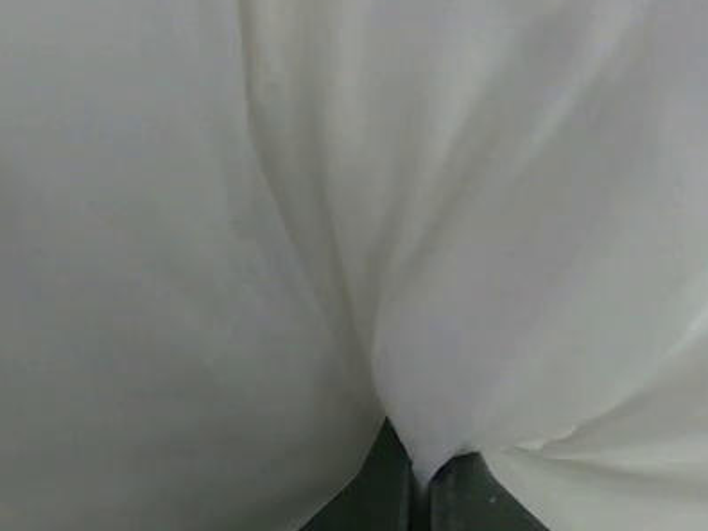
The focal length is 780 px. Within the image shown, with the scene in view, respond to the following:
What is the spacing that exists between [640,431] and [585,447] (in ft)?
0.046

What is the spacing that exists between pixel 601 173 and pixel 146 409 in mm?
94

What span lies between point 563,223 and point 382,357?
0.141ft

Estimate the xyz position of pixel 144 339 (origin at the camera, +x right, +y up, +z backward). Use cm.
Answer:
(-3.4, -1.3, -13.1)

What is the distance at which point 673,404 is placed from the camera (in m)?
0.160

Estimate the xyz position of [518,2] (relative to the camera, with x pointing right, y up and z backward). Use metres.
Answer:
(0.030, 0.047, -0.142)

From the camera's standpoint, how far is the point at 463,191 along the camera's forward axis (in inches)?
5.57

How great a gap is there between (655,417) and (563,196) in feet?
0.175

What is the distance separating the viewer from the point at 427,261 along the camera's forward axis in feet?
0.463

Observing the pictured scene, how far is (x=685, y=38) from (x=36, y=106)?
119 mm

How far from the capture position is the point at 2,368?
12.4cm

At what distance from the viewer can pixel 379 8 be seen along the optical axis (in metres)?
0.136

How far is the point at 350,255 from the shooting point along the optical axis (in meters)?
0.140

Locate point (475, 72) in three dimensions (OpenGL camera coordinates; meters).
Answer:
(0.022, 0.034, -0.140)

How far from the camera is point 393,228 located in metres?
0.140

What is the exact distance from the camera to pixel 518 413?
14.4cm

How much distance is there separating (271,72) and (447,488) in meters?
0.074

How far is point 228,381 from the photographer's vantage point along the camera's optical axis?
13.7 centimetres
